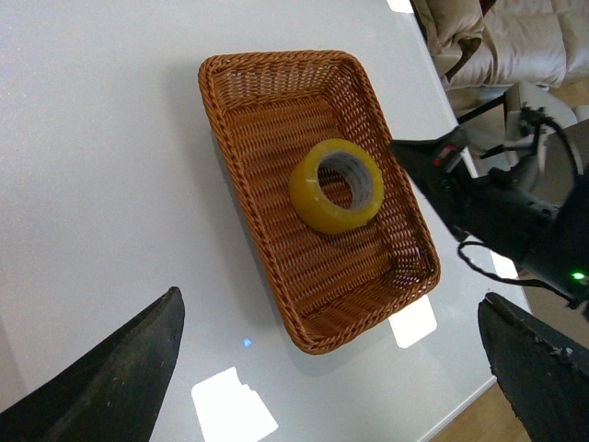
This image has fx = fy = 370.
(1) When you look at this photo, can you tell me which of the two, the point at [391, 44] or the point at [441, 215], is positioned farther away from the camera that took it?
Solution: The point at [391, 44] is further away.
(2) When you look at this photo, can you tell me which of the two, the point at [156, 289] or the point at [335, 261], is positioned farther away from the camera that took it?
Solution: The point at [335, 261] is further away.
(3) the point at [423, 238] further than 1000 mm from cam
(Y/N)
Solution: N
